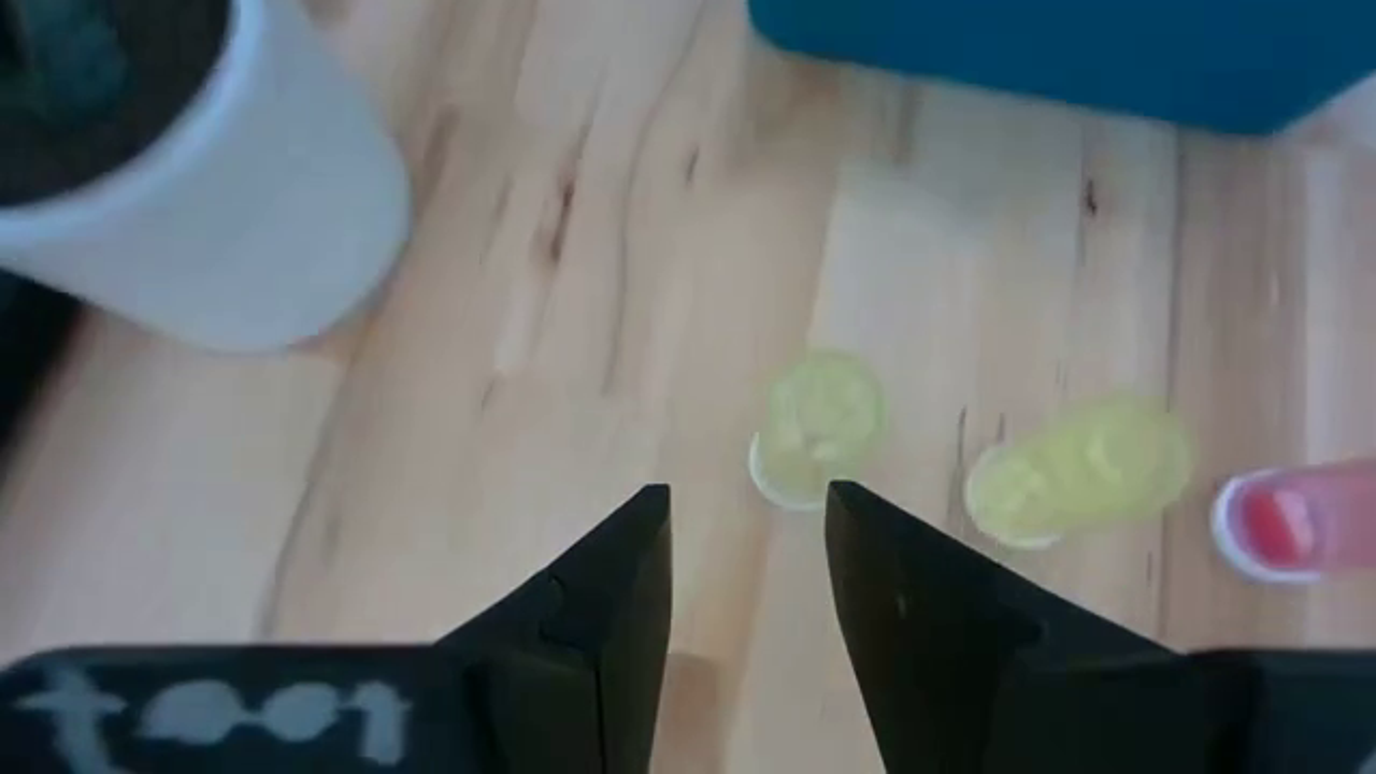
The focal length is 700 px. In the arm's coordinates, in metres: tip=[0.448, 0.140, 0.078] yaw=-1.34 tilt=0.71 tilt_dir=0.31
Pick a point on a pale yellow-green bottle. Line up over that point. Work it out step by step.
Pale yellow-green bottle: at (1097, 471)
Going straight down, the gripper lands at: (756, 571)
Offset right in the picture ≈ 0.061 m
Offset up in the picture ≈ 0.008 m
Picture right, in the arm's axes = (cos(yaw), sin(yaw)) = (cos(-1.34), sin(-1.34)) = (0.229, -0.973)
Picture up, in the arm's axes = (-sin(yaw), cos(yaw)) = (0.973, 0.229)
Move = offset right · picture right + offset up · picture up = 0.061 · (0.229, -0.973) + 0.008 · (0.973, 0.229) = (0.022, -0.058) m
Target = tip + move = (0.448, 0.140) + (0.022, -0.058) = (0.470, 0.082) m
Length of the move = √(0.022² + (-0.058)²) = 0.062 m
Lined up to begin with (within 0.02 m)? 0.062 ≥ 0.02, so no
